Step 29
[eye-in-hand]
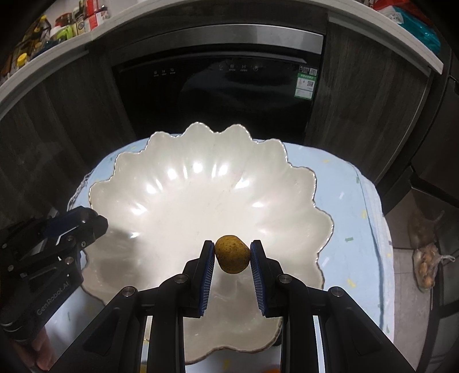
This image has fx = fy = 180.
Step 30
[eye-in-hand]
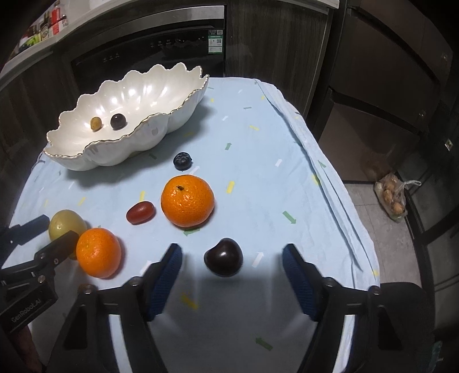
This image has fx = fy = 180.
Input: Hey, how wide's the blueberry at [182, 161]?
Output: 2.1cm
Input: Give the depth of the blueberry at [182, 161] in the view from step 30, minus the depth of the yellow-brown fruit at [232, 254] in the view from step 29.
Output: 7.6cm
